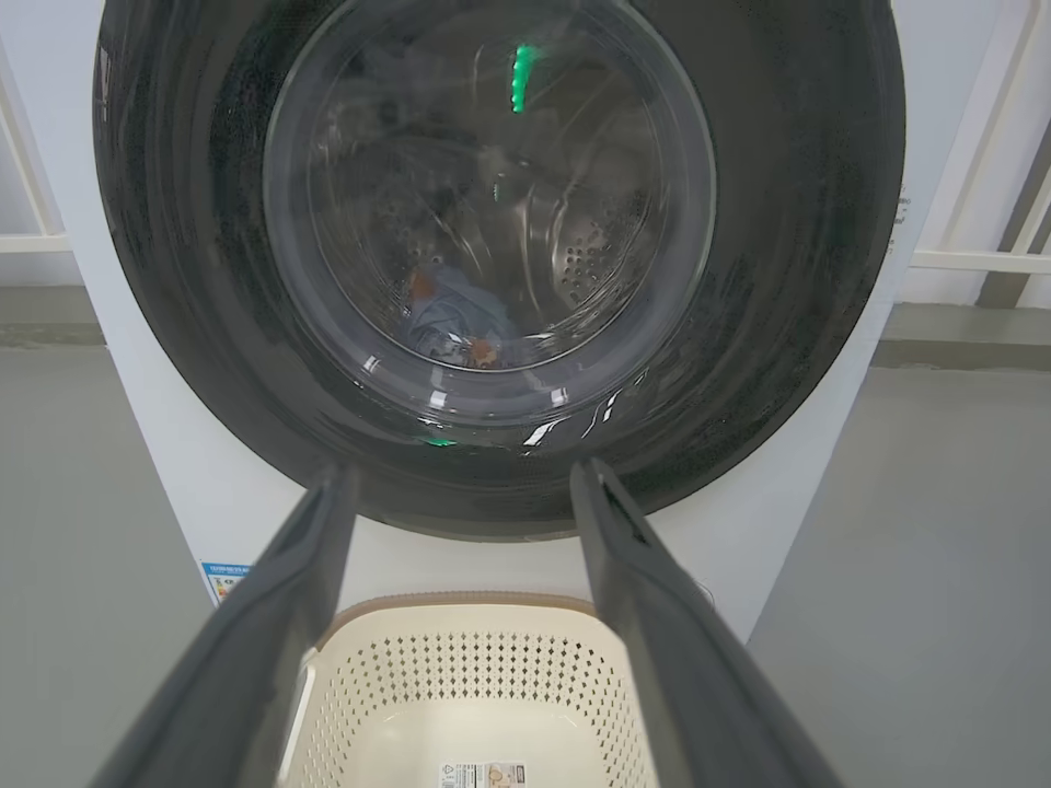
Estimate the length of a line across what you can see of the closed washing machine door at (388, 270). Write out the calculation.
Actual size ≈ 45.7 cm
Opposite edges: (123, 270), (878, 270)
Size in pixels = 878 − 123 = 755 px
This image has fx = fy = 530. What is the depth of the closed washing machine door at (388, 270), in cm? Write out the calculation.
Distance = focal length × actual size / size in pixels = 530 × 45.7 / 755 = 32.1 cm
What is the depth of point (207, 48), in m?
0.284
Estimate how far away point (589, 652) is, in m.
0.482
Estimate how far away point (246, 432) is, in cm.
39.7
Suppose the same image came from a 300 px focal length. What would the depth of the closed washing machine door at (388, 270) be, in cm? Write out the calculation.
Distance = focal length × actual size / size in pixels = 300 × 45.7 / 755 = 18.2 cm
